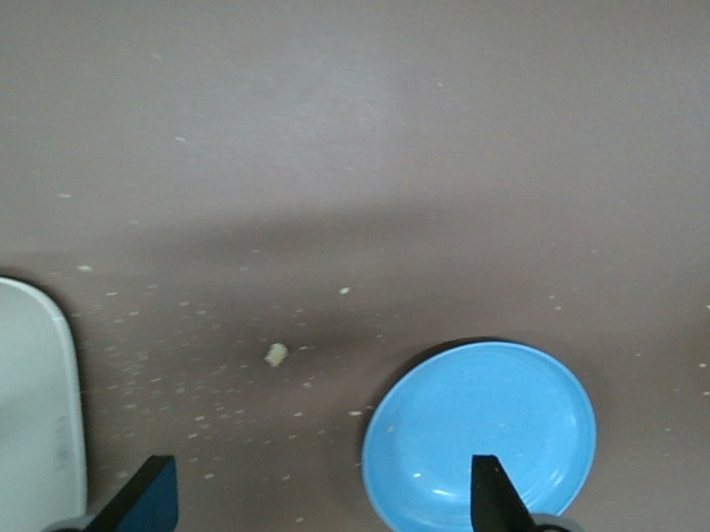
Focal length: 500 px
Q1. What distance is the pale tray at (4, 401) from the camera at?
1) 57.3 cm 2) 29.2 cm 3) 40.9 cm
A1. 2)

Q2. What distance is the spot at (469, 205) from the camera at?
1) 39.3 cm 2) 21.2 cm
A2. 1)

Q3. What distance is the spot at (233, 147) from the camera at?
1) 36.8 cm 2) 17.0 cm 3) 79.7 cm 4) 172.4 cm
A3. 1)

Q4. What distance is the spot at (402, 43) from the camera at?
1) 36.4 cm 2) 76.0 cm 3) 17.5 cm
A4. 1)

Q5. What distance is the spot at (668, 77) from the camera at?
1) 63.2 cm 2) 38.7 cm
A5. 2)

Q6. What distance is the spot at (199, 36) from the camera at?
1) 35.1 cm 2) 23.1 cm 3) 15.1 cm
A6. 1)

Q7. camera to the spot at (495, 388) distance pls
1) 23.8 cm 2) 13.5 cm 3) 41.9 cm 4) 7.6 cm
A7. 3)

